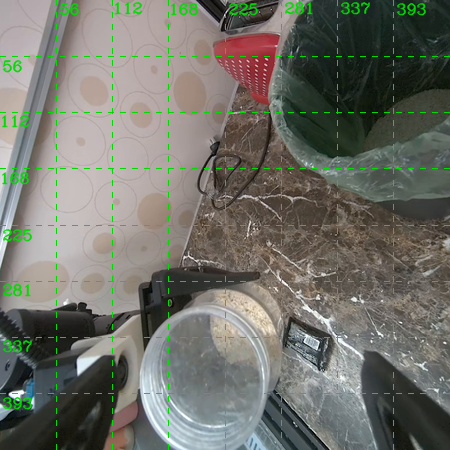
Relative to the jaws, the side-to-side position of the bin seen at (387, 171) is 10 cm to the right.
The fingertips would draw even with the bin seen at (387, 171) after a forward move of 11 cm.
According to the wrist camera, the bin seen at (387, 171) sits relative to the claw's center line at 4 cm up.
